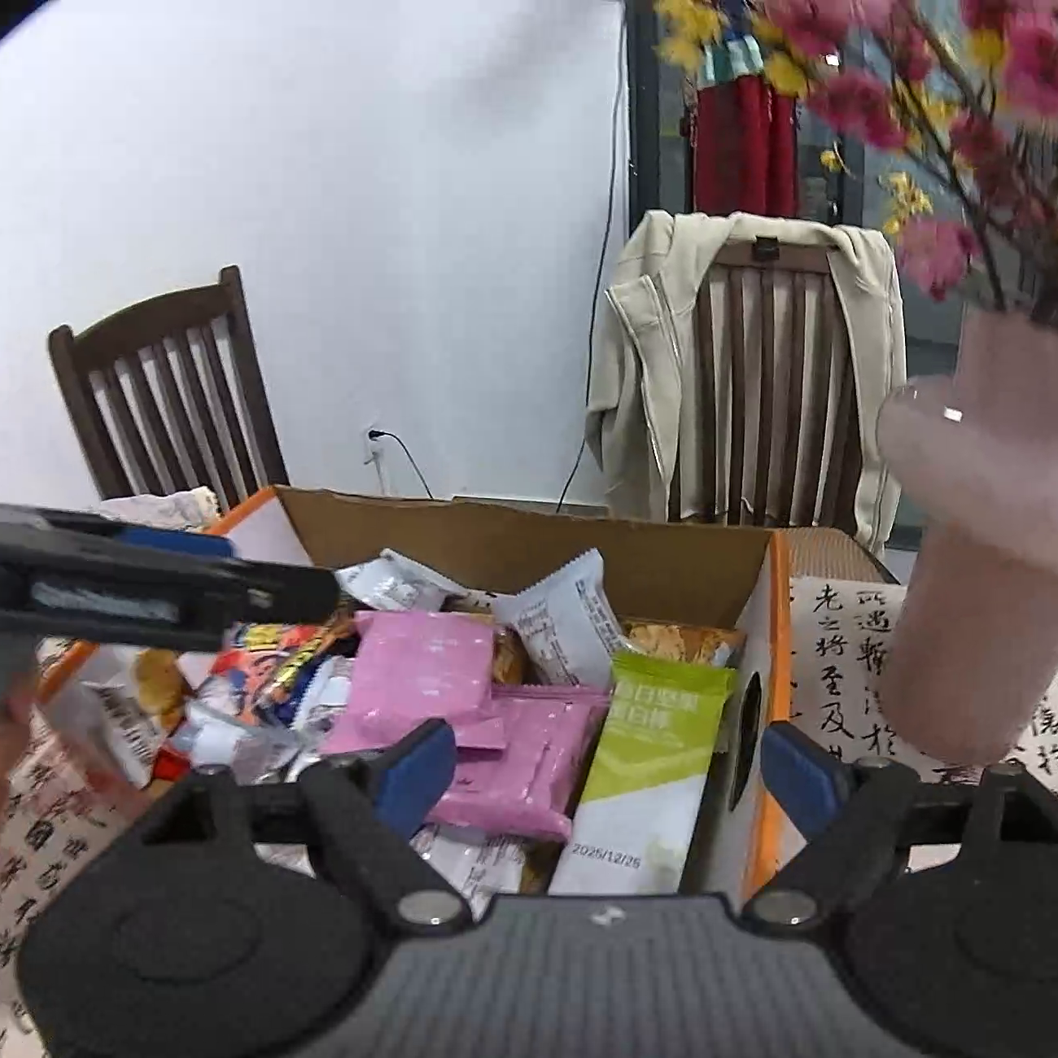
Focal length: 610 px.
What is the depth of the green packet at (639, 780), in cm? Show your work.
Actual size ≈ 4.2 cm
Edges: (590, 767), (702, 797)
Size in the image = √((702 − 590)² + (797 − 767)²) = 116 px
Depth = focal length × actual size ÷ size in the image = 610 × 4.2 ÷ 116 = 22.1 cm
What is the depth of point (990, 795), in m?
0.074
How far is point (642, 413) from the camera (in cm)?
95.3
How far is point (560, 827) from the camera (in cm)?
19.7
